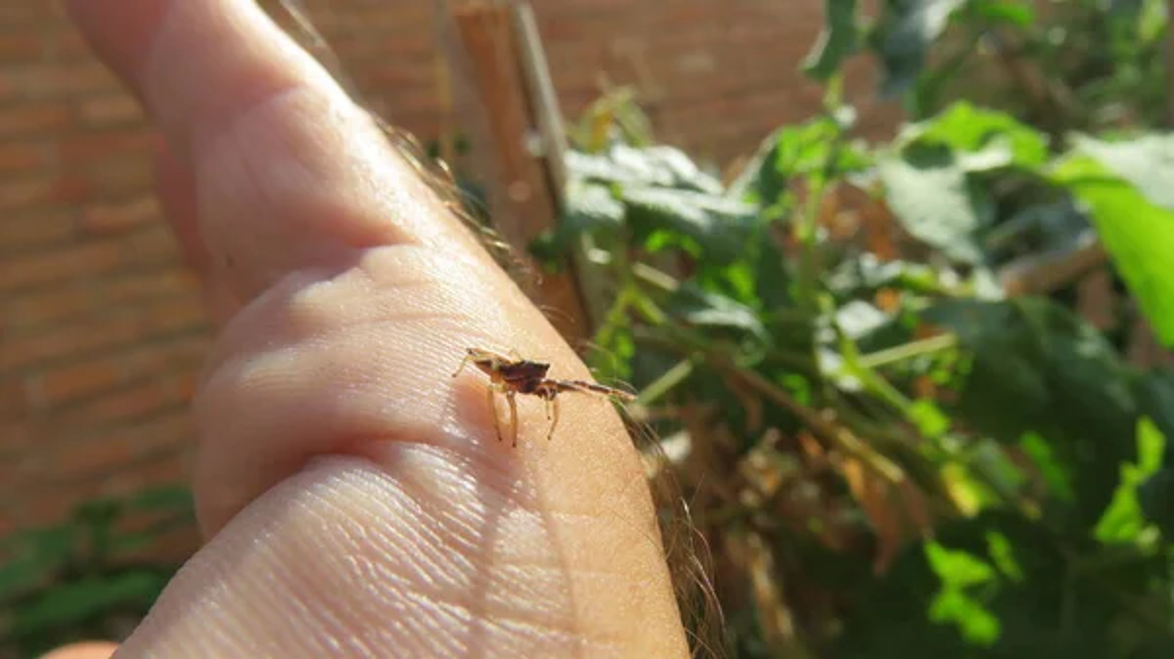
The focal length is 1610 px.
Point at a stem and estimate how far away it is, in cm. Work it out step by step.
Location: (820, 425)
Endpoints: (717, 364), (903, 480)
Span in the image = √((903 - 717)² + (480 - 364)²) = 219 px
Actual span ≈ 14.1 cm
Distance = focal length · actual span / span in the image = 1610 · 14.1 / 219 = 103.7 cm
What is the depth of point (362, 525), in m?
0.622
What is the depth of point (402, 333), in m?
0.690
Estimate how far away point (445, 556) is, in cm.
62.7
